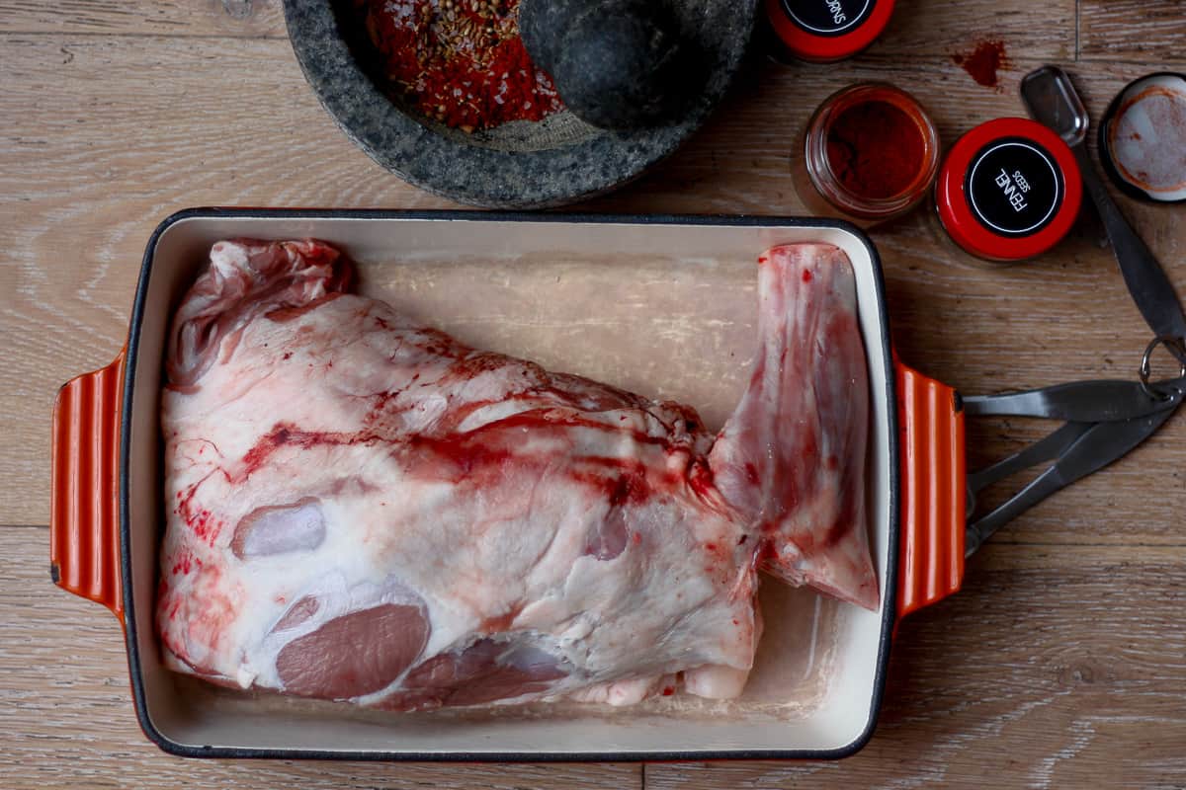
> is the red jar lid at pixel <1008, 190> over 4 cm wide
yes
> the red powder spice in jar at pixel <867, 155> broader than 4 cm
yes
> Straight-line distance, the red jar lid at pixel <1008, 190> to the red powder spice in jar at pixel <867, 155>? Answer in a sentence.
As the crow flies, the red jar lid at pixel <1008, 190> to the red powder spice in jar at pixel <867, 155> is 5.5 cm.
